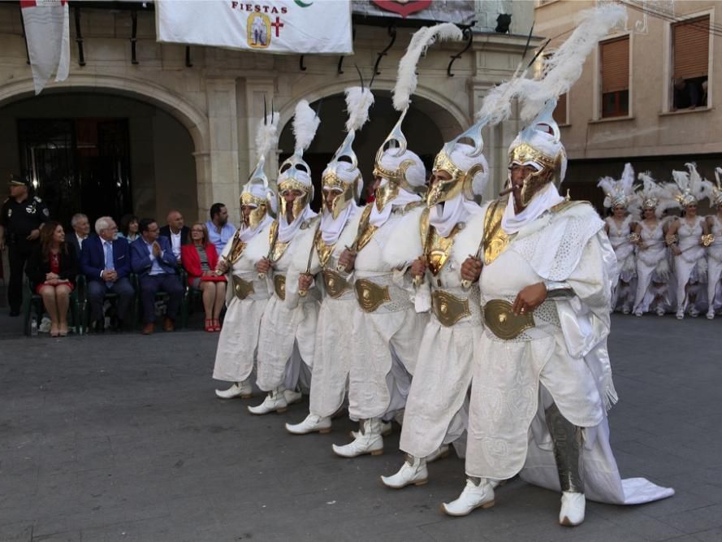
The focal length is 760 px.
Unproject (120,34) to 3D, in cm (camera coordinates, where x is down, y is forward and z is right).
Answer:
(-323, 1038, -328)

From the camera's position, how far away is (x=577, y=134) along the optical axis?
63.1ft

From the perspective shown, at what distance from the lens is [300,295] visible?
5.26 m

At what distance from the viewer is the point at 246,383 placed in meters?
6.16

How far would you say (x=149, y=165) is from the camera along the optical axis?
1355 cm

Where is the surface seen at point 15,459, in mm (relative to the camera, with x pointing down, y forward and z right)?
(1170, 4736, -2144)

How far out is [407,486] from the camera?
4.14 meters

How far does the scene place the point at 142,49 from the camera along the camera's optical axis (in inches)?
415

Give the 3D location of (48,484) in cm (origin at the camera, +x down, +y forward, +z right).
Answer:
(121, 431, -177)

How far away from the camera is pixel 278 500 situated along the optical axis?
3990 mm

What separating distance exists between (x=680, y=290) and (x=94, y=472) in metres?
8.06

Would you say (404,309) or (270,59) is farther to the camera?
(270,59)

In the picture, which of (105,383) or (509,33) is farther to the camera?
(509,33)

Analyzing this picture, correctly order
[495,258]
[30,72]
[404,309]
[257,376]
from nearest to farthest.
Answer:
[495,258] < [404,309] < [257,376] < [30,72]

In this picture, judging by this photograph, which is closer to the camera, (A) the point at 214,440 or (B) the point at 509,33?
(A) the point at 214,440

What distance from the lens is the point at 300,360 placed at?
19.0 feet

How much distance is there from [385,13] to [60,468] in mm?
8466

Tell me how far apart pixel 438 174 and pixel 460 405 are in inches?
49.2

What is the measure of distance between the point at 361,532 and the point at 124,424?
8.25 feet

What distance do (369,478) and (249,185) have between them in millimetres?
2864

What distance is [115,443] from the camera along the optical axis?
16.4ft

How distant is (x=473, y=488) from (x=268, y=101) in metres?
8.50

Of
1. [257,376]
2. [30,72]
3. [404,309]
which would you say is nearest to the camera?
[404,309]
